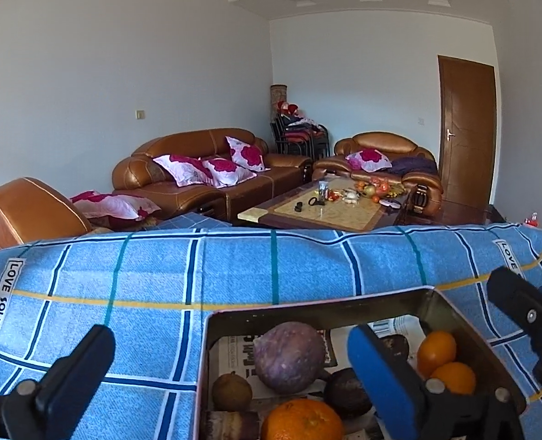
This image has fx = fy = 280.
Hey, which is nearer the camera, the coffee table @ x=326, y=208 or the metal tray @ x=312, y=312? -> That would be the metal tray.
I need the actual distance from the purple round fruit @ x=289, y=362 to point x=155, y=178, not the on-screen one. -> They're about 2.23 m apart.
i need the depth for the dark passion fruit @ x=346, y=392 -> Maybe 0.15 m.
